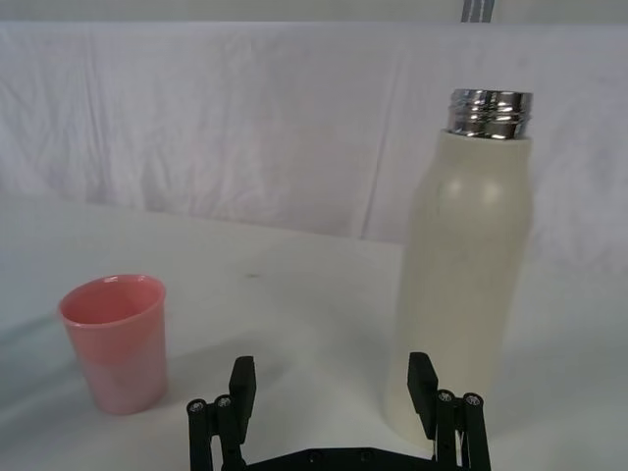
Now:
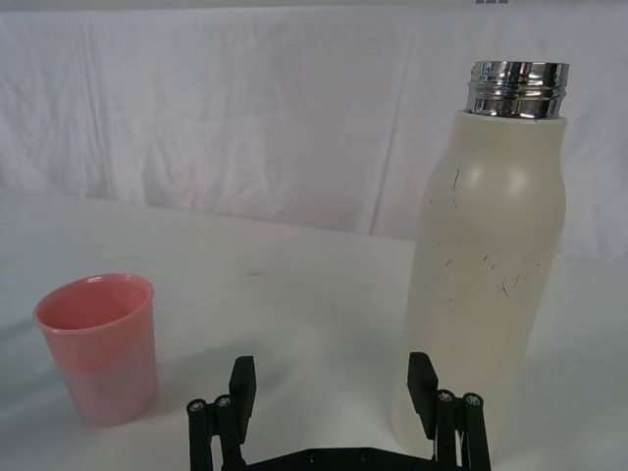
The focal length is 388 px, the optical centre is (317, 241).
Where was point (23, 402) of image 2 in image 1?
[40, 394]
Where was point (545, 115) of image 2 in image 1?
[513, 136]
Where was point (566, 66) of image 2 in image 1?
[530, 95]
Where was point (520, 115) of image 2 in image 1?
[492, 136]
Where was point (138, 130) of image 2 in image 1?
[138, 136]
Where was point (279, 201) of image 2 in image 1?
[274, 206]
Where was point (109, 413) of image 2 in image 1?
[123, 403]
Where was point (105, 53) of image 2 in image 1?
[106, 62]
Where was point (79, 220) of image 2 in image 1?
[81, 224]
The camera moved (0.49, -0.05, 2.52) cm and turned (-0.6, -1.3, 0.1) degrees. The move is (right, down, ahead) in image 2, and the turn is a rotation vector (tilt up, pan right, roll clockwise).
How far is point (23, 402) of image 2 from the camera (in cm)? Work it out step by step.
Match in image 1: (40, 394)
Lens distortion: small
With the camera's turn undone = (40, 394) rotated by (0.6, 1.3, -0.1) degrees = (54, 387)
Disparity in x = 54 - 23 = 31 px
Pixels from centre = 54 - 317 = -263 px
Depth = (focal length * move right - pixels from centre * move ahead) / disparity = (388 * 0.49 - (-263) * 2.52) / 31 = (190.12 - (-662.76)) / 31 = 852.88 / 31 = 27.5 cm
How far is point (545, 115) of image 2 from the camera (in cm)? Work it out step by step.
Match in image 1: (513, 136)
Lens distortion: small
With the camera's turn undone = (513, 136) rotated by (0.6, 1.3, -0.1) degrees = (525, 130)
Disparity in x = 525 - 545 = -20 px
Pixels from centre = 525 - 317 = 208 px
Depth = (focal length * move right - pixels from centre * move ahead) / disparity = (388 * 0.49 - 208 * 2.52) / (-20) = (190.12 - 524.16) / (-20) = -334.04 / (-20) = 16.7 cm
